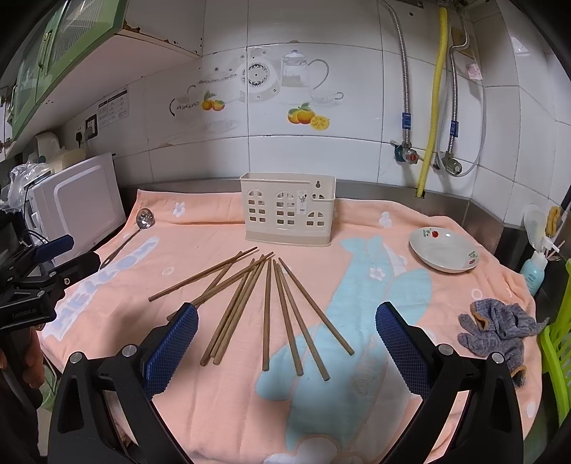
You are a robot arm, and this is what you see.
On a centred gripper, which side is a bumper pad against the plate seen at column 444, row 250 least needed, right or left?
Answer:
left
Seen through the front of a slide of this image, which side holds the ladle, left or right?
Answer:
left
